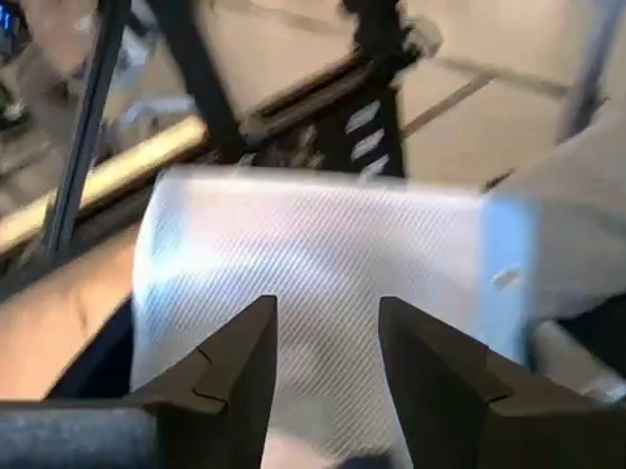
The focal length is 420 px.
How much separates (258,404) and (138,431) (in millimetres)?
43

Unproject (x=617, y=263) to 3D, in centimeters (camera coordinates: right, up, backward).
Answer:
(33.1, -3.2, -47.0)

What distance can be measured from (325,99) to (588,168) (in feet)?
1.000

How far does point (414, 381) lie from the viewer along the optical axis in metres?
0.084

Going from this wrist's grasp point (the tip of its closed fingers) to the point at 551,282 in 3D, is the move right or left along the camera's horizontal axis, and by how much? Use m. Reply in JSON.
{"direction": "right", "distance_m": 0.266}

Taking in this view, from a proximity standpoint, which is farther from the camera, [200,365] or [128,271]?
[128,271]

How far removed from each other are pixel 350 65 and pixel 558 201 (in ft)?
0.940

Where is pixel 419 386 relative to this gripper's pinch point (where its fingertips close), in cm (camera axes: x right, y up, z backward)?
(1.5, -0.9, 2.8)

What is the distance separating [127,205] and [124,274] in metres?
0.101

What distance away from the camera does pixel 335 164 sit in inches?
21.04

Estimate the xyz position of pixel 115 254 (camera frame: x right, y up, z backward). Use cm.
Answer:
(-21.4, -2.2, -44.6)

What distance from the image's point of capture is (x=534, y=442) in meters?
0.051

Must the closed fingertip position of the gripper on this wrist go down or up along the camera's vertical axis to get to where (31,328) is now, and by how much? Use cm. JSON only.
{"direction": "down", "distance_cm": 7.2}

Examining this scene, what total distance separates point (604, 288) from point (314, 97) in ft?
1.291

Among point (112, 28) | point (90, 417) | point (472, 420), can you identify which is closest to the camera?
point (90, 417)

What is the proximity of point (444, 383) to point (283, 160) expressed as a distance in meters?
0.451

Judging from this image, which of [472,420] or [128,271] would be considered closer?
[472,420]

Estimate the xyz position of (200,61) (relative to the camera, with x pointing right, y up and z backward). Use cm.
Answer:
(-10.8, 16.5, -39.9)

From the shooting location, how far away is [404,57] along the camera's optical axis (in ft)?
1.594

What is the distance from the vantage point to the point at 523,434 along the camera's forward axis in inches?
2.09

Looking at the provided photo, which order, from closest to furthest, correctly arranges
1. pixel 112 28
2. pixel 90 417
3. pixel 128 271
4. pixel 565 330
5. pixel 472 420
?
pixel 90 417, pixel 472 420, pixel 112 28, pixel 128 271, pixel 565 330

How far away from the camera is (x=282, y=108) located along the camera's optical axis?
1.612ft

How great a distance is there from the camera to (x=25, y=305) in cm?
42.4

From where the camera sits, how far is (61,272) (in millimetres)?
448

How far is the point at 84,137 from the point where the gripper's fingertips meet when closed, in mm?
347

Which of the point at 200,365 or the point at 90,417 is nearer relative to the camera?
the point at 90,417

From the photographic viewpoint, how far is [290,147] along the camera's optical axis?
50.0 centimetres
